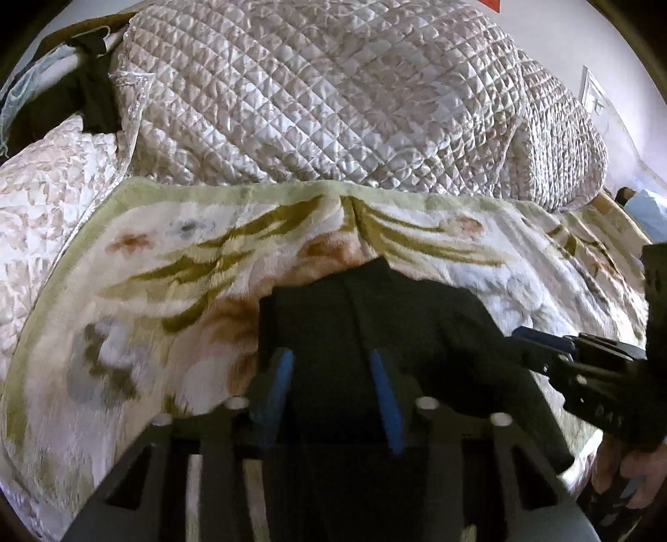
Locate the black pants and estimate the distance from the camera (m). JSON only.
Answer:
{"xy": [375, 317], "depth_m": 0.179}

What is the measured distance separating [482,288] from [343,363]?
0.684ft

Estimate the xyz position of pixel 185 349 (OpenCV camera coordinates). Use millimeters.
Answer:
(-113, 50, 175)

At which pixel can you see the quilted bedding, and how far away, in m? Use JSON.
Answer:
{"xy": [317, 96], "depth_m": 0.354}

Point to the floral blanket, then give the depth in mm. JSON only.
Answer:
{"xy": [175, 259], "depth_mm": 237}

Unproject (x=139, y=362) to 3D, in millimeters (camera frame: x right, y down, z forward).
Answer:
(-145, 58, 150)

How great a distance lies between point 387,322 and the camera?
178 mm

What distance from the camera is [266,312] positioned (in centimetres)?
18.4

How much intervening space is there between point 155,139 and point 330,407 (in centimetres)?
47.5

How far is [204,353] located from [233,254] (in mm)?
117

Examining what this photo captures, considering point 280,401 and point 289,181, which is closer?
point 280,401

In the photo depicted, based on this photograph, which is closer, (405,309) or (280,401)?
(280,401)

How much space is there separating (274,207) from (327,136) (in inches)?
6.80

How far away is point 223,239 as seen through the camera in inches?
10.76

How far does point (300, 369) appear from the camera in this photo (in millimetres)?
140

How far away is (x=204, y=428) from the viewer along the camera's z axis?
0.062 m

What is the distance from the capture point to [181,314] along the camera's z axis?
19.8 cm

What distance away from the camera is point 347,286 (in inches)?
7.76

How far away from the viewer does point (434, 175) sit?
46.9 centimetres

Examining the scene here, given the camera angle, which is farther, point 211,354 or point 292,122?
point 292,122
